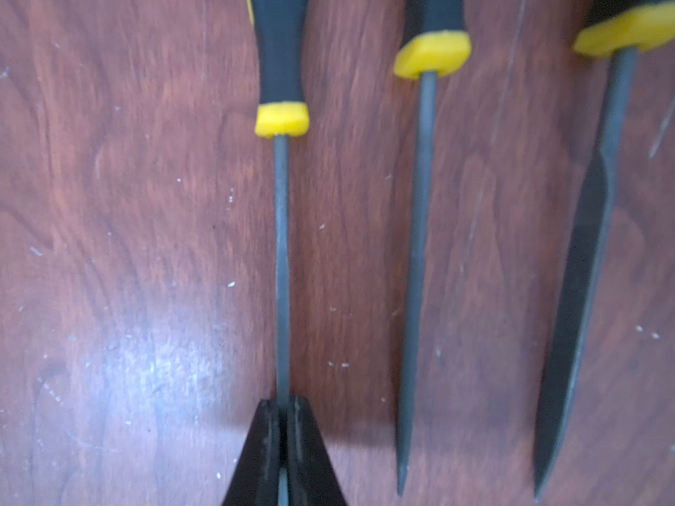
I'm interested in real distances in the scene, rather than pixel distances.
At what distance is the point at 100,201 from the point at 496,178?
108mm

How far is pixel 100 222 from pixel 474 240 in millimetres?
105

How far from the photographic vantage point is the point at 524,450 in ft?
0.35

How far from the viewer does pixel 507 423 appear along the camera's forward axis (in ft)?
0.34

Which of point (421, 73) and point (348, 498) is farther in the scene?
point (348, 498)

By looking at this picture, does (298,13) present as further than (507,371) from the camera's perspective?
No

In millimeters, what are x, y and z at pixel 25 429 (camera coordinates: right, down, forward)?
(-107, 57, 92)

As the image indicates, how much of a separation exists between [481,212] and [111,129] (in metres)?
0.10

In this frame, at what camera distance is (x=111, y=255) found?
3.25 inches

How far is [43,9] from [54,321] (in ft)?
0.27

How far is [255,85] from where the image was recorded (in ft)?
0.25

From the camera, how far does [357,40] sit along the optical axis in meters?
0.08

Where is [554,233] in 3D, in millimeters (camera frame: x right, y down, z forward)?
(55, -5, 92)

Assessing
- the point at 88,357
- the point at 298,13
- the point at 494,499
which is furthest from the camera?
the point at 494,499

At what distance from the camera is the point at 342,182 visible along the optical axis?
0.275 ft

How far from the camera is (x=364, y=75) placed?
3.09 inches

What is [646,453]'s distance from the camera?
0.11 m
